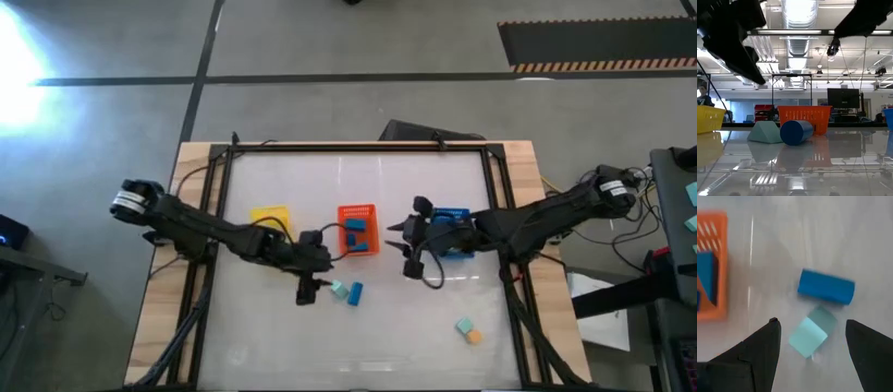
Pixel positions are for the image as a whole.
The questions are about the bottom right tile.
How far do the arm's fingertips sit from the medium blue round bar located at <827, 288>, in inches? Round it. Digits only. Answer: 4
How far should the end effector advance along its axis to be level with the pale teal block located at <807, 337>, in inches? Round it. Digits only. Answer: 3
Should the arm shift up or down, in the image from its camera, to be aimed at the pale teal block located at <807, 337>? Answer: down
